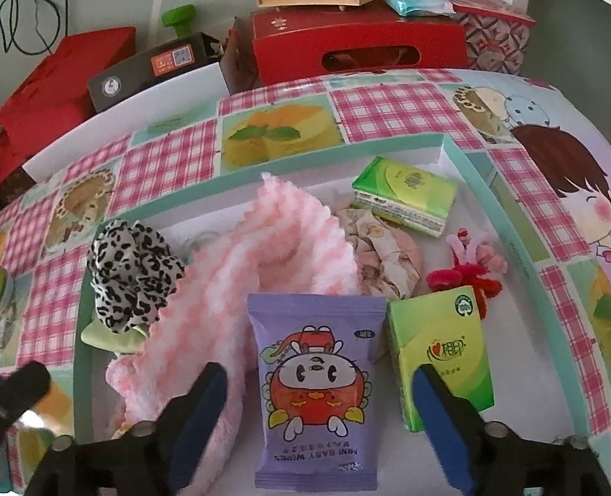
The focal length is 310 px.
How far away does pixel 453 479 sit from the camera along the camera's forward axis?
0.186 feet

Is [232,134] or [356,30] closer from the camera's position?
[232,134]

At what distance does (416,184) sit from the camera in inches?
7.27

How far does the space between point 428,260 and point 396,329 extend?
7.0 cm

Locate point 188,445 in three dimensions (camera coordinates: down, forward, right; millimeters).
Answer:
(52, 66, -32)

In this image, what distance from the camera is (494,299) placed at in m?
0.16

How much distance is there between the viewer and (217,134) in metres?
0.30

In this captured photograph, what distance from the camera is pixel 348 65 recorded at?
394 mm

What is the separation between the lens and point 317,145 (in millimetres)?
263

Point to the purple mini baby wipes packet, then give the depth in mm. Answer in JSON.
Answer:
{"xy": [318, 394], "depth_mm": 121}

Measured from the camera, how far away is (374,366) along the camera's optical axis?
0.416 ft

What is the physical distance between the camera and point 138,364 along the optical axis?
0.12 metres

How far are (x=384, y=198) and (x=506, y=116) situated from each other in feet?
0.71

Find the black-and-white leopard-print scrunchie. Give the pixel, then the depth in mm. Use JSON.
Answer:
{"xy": [135, 274], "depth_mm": 151}

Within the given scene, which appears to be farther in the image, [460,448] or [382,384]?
[382,384]

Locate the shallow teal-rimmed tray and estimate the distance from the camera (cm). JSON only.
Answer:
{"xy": [82, 332], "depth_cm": 16.0}

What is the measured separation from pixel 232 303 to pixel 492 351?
0.15 meters

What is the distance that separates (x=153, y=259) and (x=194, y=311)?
4.7 cm

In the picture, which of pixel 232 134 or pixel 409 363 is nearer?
pixel 409 363

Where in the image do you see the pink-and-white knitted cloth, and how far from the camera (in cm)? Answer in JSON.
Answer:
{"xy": [281, 241], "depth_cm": 18.7}

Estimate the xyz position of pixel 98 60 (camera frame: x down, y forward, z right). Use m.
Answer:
(-0.339, 0.374, -0.356)
